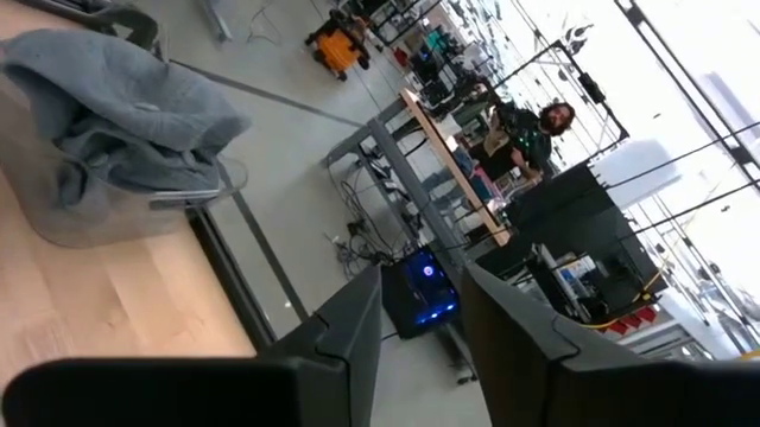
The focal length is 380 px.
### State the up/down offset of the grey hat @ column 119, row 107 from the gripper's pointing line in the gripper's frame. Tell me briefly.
Target offset 3.4 centimeters up.

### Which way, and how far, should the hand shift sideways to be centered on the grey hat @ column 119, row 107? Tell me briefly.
Maybe 20.0 centimeters to the left.

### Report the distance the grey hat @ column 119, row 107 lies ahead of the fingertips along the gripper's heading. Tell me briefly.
18.3 centimeters.

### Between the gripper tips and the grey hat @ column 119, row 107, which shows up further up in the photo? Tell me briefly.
The grey hat @ column 119, row 107 is further up in the photo.

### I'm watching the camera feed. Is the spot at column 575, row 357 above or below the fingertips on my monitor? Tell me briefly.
The spot at column 575, row 357 appears below the fingertips in the photo.

